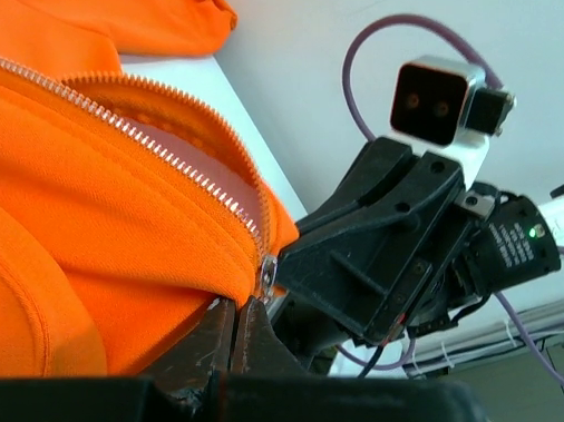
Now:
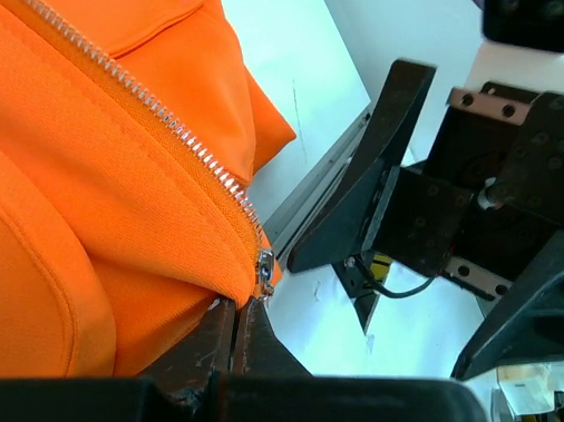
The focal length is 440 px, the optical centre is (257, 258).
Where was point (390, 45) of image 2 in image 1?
[324, 166]
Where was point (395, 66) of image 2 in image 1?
moved
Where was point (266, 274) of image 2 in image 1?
moved
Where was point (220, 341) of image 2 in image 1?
on the gripper
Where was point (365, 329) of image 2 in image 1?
out of view
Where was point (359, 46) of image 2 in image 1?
[297, 167]
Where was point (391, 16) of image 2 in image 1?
[322, 143]
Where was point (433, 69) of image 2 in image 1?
moved
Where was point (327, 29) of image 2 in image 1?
[264, 158]
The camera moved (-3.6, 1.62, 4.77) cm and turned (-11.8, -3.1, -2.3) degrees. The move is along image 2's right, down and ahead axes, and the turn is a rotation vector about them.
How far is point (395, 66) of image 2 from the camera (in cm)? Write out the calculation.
Match in image 1: it moved, so can't triangulate
Depth by eye ≈ 22.3 cm
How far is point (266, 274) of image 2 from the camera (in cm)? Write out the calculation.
Match in image 1: it moved, so can't triangulate
Depth by eye ≈ 14.5 cm
